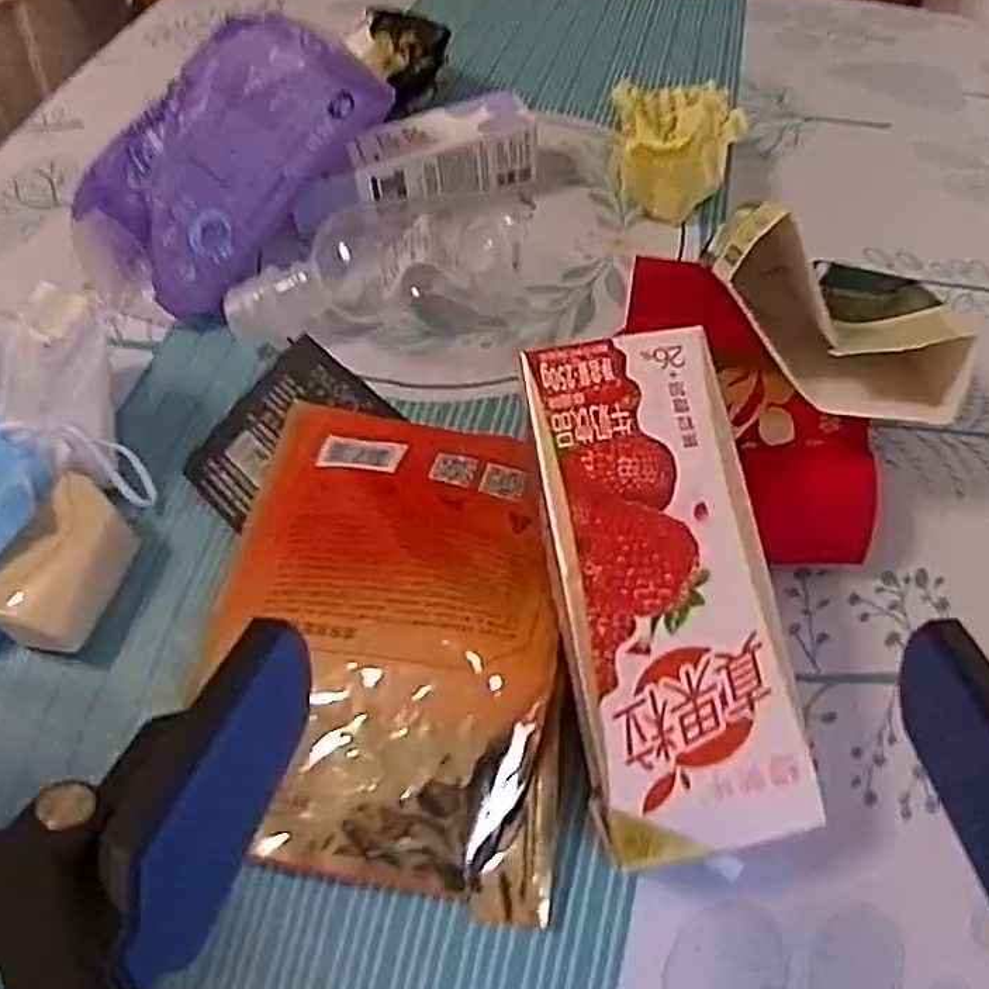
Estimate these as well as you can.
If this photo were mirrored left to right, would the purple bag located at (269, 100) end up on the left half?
No.
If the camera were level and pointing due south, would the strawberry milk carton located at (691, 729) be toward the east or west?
West.
